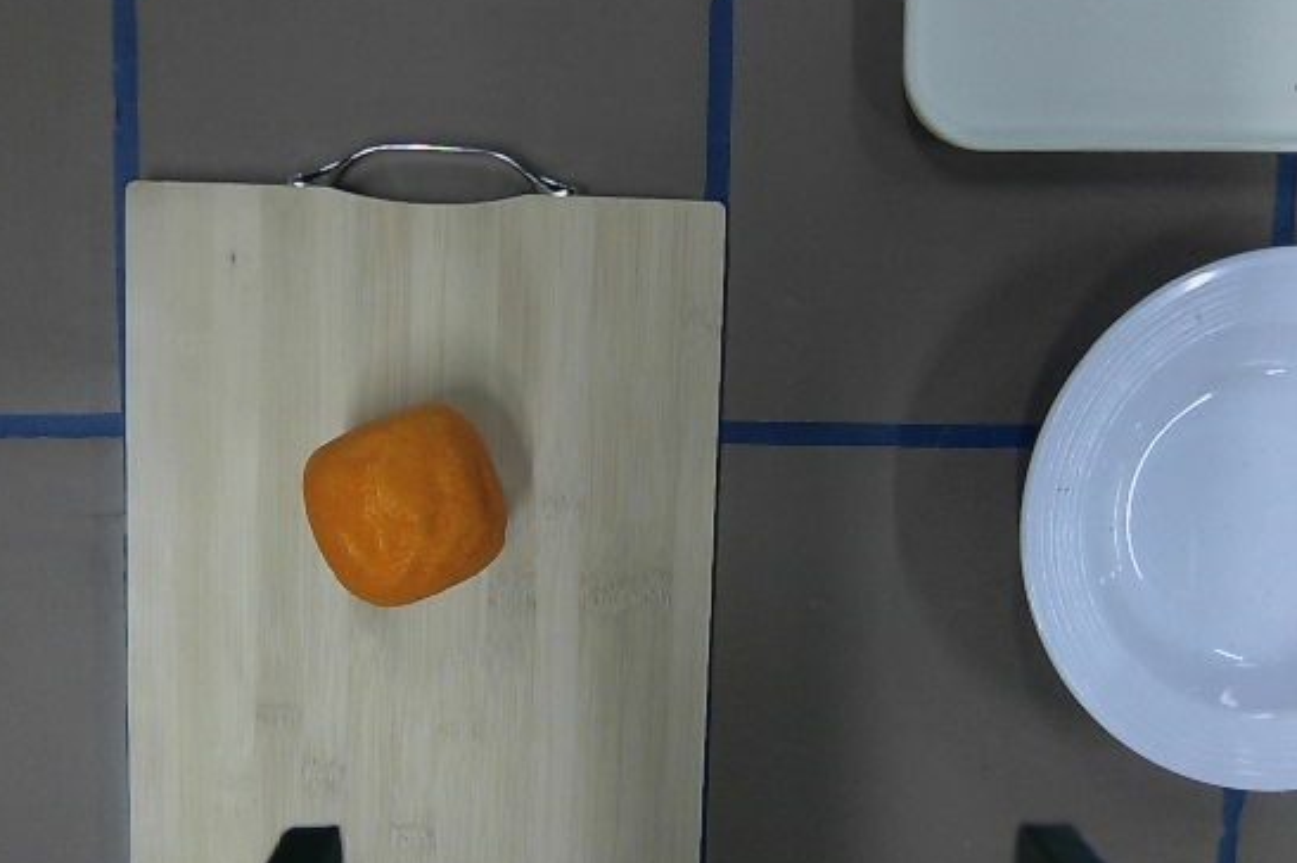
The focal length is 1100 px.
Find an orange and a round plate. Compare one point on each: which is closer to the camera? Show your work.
Orange: at (401, 491), depth ≈ 38.8 cm
Round plate: at (1182, 480), depth ≈ 46.6 cm
Compare the depths: 38.8 < 46.6
Closer: orange
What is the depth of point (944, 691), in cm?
48.1
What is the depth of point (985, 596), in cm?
47.8
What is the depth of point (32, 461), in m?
0.465
